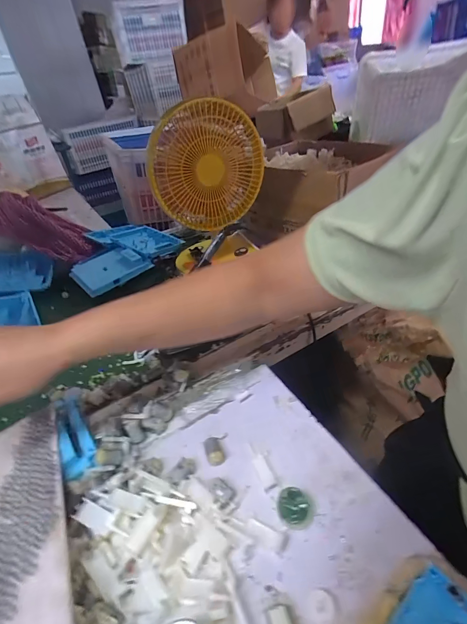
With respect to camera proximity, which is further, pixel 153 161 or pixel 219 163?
pixel 219 163

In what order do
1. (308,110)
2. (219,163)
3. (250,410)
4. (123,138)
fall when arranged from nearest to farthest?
(250,410)
(219,163)
(308,110)
(123,138)

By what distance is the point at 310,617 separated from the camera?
0.248 m

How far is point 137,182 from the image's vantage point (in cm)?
126.0

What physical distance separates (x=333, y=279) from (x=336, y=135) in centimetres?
146.9

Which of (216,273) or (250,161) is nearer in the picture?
(216,273)

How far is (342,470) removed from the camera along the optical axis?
0.330 m

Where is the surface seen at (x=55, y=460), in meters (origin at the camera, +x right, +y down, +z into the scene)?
(-0.190, 0.158, 0.327)

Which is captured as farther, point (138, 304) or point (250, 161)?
point (250, 161)

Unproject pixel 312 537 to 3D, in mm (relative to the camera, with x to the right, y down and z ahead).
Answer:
(74, 213, 293)

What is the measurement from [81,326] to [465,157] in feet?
1.026

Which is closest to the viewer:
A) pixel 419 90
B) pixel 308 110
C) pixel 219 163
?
pixel 219 163

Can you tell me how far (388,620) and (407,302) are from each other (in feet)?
0.737

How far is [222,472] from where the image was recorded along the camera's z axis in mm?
349

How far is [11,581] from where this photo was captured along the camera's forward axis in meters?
0.252

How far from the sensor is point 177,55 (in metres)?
1.394

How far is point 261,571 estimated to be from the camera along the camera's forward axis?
0.278 metres

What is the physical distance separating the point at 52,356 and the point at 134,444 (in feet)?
0.539

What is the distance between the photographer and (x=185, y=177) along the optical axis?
1.777ft

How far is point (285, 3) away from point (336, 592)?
8.573 ft

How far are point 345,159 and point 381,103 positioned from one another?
0.446 metres

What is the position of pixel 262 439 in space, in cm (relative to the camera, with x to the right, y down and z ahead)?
(3.5, 15.4, 37.2)

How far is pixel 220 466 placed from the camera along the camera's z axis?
354 millimetres
